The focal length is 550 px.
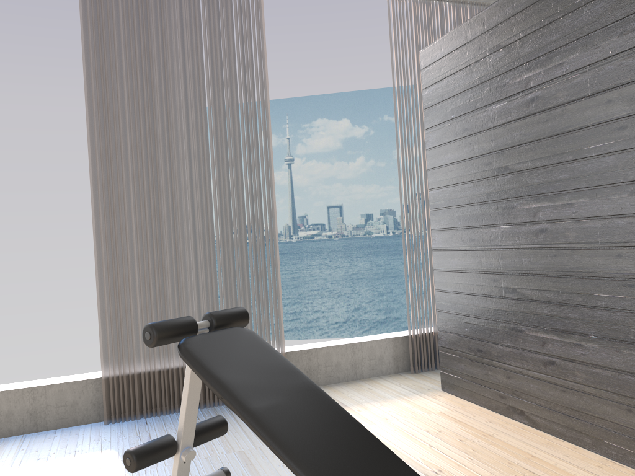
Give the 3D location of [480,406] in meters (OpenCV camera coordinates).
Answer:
(0.92, 0.95, 3.10)

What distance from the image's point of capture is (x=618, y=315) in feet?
7.27

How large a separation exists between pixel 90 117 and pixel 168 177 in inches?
21.8

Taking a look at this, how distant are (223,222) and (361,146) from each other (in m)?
29.9

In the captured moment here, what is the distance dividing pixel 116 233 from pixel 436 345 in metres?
2.32

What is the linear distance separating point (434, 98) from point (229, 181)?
138cm

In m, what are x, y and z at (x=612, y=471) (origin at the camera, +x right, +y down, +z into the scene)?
(1.17, 0.93, 2.18)

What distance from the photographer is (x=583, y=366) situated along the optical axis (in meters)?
2.39

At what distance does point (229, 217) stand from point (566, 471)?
7.46 ft

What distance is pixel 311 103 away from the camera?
3318 cm

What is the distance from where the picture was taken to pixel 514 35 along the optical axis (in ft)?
8.78

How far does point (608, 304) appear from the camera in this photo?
2.26 meters

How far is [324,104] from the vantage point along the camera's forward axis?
33.1m

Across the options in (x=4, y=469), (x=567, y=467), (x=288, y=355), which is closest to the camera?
(x=567, y=467)

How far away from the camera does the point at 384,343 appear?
392cm

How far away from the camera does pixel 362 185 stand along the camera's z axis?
32712 millimetres

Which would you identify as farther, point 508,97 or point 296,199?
point 296,199

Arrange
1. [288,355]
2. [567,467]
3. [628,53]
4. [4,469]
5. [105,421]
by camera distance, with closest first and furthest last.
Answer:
[628,53]
[567,467]
[4,469]
[105,421]
[288,355]

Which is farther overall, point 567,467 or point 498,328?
point 498,328

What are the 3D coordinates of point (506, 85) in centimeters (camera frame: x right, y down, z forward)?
(95, -76, 274)

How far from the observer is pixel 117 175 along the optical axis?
3.24m

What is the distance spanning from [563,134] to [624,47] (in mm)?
428

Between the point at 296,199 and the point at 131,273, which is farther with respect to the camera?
the point at 296,199
